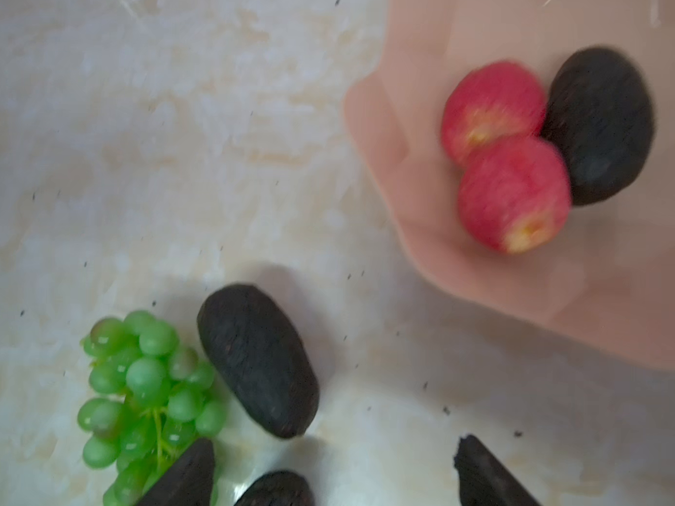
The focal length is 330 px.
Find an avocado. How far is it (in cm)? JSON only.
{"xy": [598, 126], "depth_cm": 16.5}
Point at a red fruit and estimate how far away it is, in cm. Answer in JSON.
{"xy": [514, 190], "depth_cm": 15.5}
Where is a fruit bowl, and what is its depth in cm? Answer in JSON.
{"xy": [663, 261], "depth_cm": 17.0}
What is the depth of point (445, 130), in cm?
19.8
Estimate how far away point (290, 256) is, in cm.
23.7
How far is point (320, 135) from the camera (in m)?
0.255
